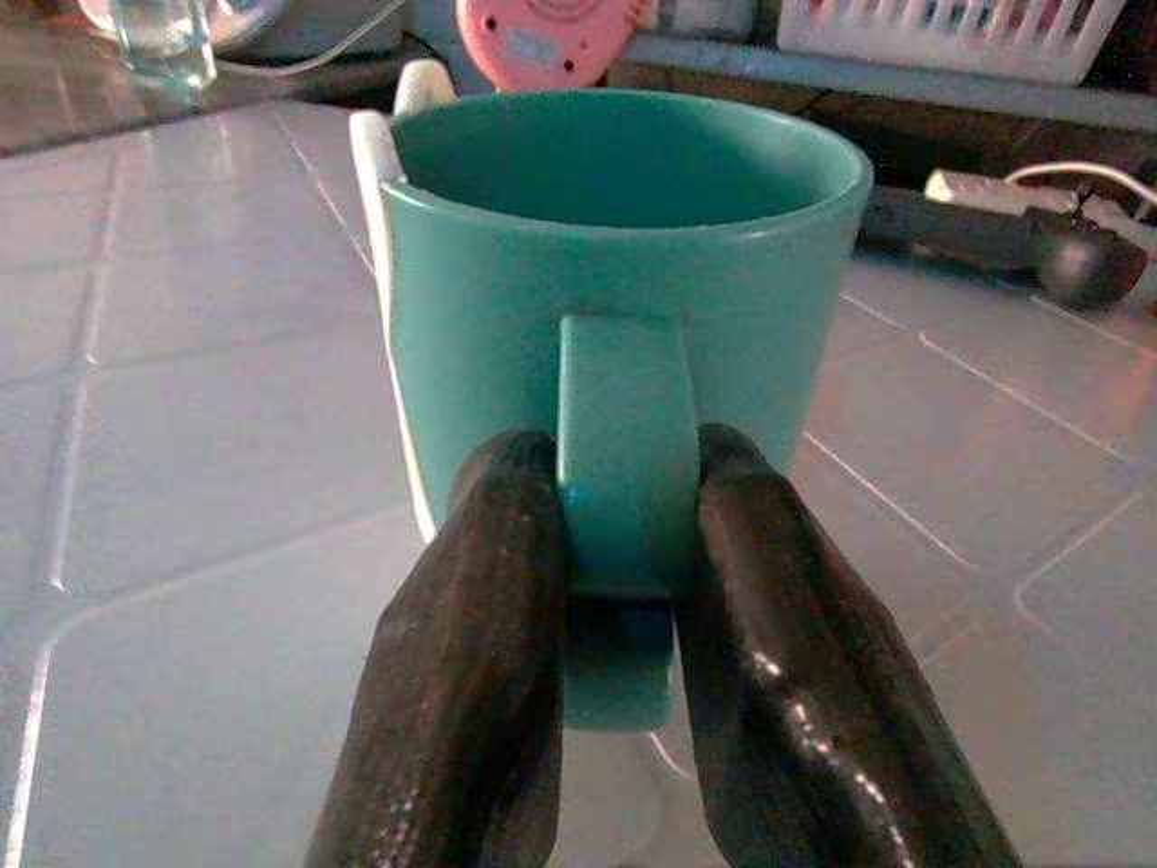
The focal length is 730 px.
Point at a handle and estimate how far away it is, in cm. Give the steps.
Position in the image: (628, 438)
Opposite edges: (559, 456), (696, 456)
Size in the image = 696 - 559 = 137 px
Actual size ~ 1.4 cm
Distance from the camera = focal length * actual size / size in the image = 730 * 1.4 / 137 = 7.5 cm
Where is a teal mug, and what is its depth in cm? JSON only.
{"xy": [608, 263], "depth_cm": 8.7}
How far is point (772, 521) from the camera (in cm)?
6.9
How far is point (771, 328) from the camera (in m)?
0.10
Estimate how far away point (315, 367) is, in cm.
24.8
